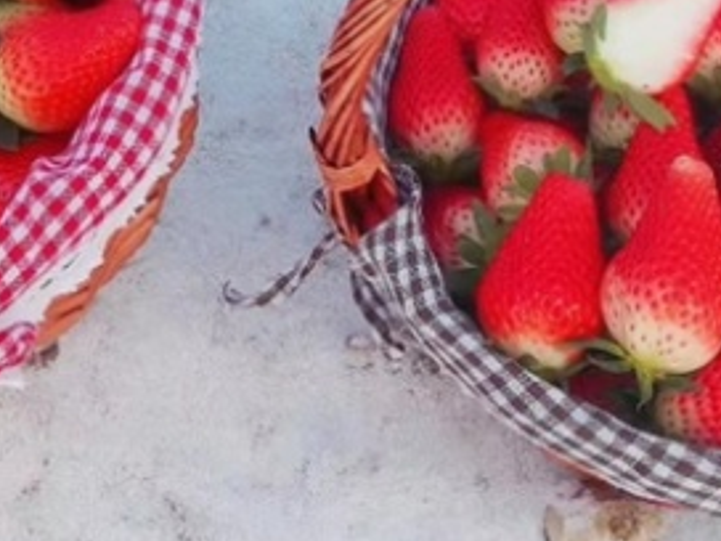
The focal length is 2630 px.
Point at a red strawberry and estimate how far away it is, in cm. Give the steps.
Location: (674, 282)
Edge pixels: (648, 393), (695, 160)
Size in the image = √((695 - 648)² + (393 - 160)²) = 238 px
Physical size ≈ 5.5 cm
Depth = focal length × physical size / size in the image = 2630 × 5.5 / 238 = 60.8 cm
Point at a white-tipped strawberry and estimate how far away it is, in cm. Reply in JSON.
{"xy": [653, 38], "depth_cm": 64.7}
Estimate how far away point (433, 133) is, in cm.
66.6
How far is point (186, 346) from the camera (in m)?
0.714
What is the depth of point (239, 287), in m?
0.726
